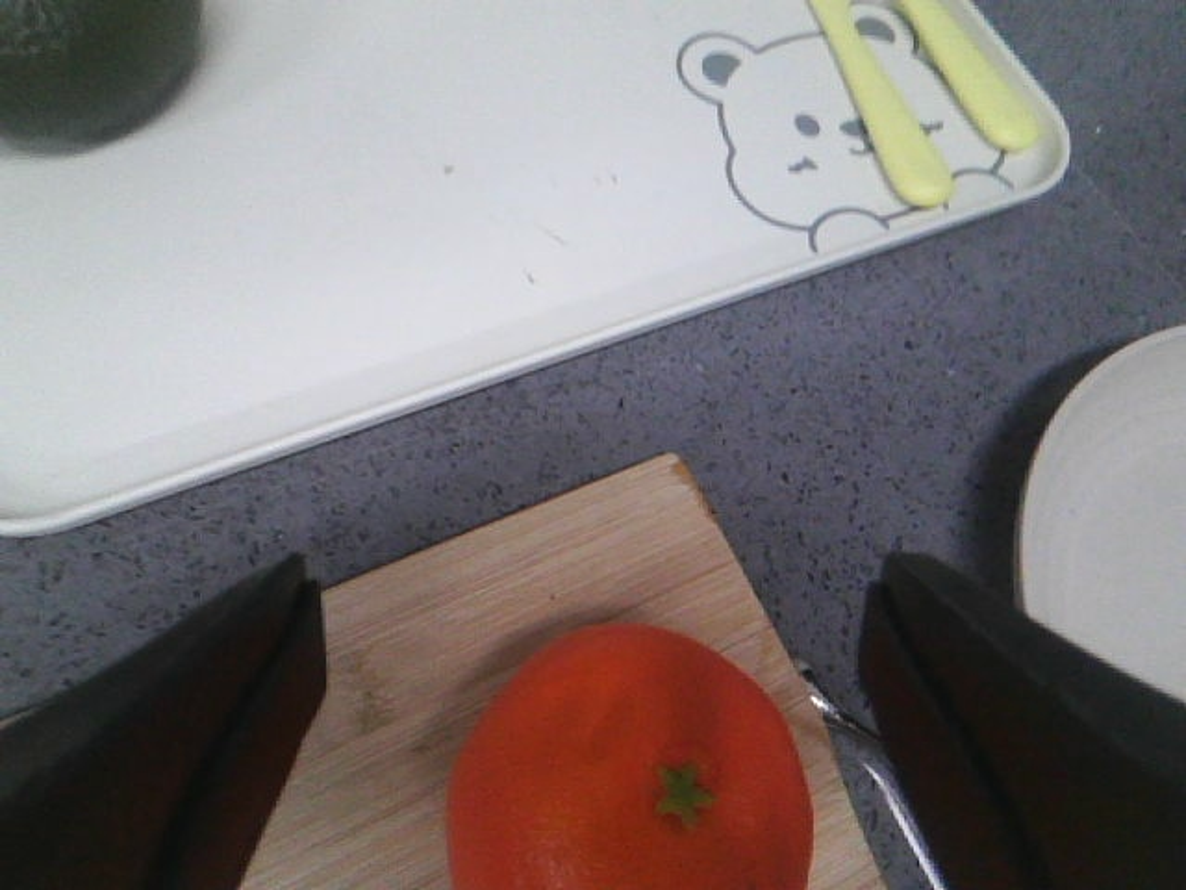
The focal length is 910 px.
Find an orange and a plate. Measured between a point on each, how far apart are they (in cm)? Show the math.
Orange: at (632, 764), depth ≈ 16.2 cm
Plate: at (1101, 538), depth ≈ 27.8 cm
Difference across the image ≈ 14.9 cm
Depth difference = 27.8 − 16.2 = 11.6 cm
Straight-line distance = √(difference across the image² + depth difference²) = √(14.9² + 11.6²) = 18.9 cm
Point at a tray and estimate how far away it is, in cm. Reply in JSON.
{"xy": [390, 208], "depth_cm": 28.5}
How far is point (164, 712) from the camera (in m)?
0.075
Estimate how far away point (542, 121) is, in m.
0.311
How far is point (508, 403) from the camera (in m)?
0.266
